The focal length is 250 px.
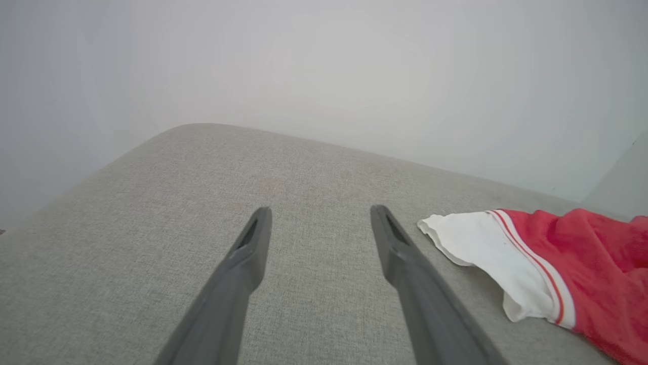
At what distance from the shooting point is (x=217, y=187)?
0.293m

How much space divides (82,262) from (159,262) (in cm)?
6.4

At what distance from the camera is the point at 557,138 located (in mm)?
592

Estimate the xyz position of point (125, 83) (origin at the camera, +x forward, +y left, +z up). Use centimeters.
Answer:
(58.7, 48.2, 22.4)

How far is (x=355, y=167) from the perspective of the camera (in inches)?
14.75

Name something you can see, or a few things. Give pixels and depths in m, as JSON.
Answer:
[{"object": "garment", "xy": [597, 264], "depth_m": 0.228}]

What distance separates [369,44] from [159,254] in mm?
503

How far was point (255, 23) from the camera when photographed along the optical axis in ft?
1.625

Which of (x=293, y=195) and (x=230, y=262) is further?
(x=293, y=195)

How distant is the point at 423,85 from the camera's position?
0.543 meters

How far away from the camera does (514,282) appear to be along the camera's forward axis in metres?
0.223

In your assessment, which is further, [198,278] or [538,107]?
[538,107]

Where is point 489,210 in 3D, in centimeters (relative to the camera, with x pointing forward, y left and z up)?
(30.6, -20.7, -4.4)

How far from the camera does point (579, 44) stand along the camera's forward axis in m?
0.479

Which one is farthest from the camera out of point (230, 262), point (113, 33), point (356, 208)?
point (113, 33)

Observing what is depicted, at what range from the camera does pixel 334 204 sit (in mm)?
295

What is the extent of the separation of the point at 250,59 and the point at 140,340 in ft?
1.712

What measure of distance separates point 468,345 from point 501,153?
715mm
